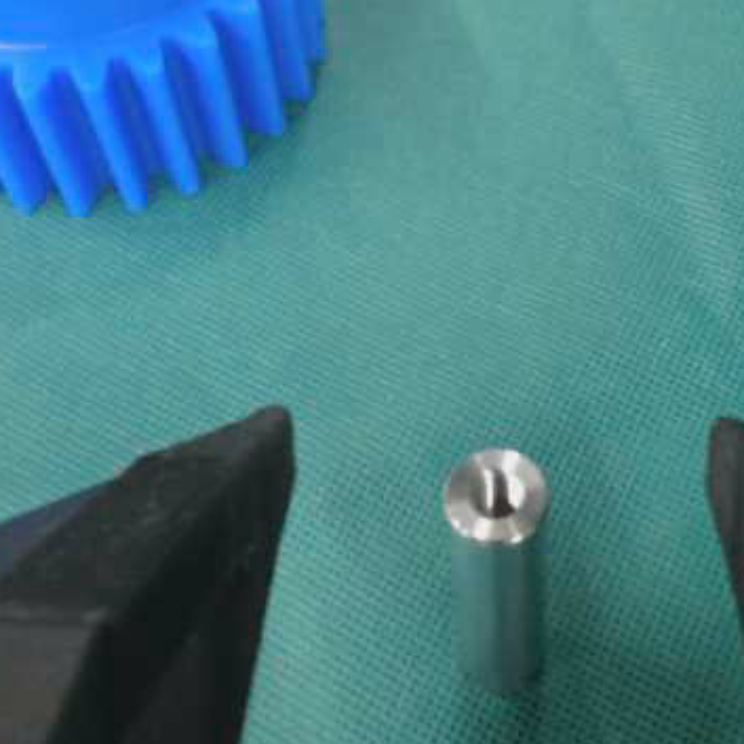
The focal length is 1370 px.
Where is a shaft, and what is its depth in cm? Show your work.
Position in the image: (494, 586)
Endpoints: (454, 572), (542, 572)
Size in pixels = 542 - 454 = 88 px
True size ~ 1.1 cm
Distance = focal length * true size / size in pixels = 1370 * 1.1 / 88 = 17.1 cm
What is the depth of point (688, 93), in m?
0.25
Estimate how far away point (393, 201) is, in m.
0.23
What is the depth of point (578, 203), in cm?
23.3
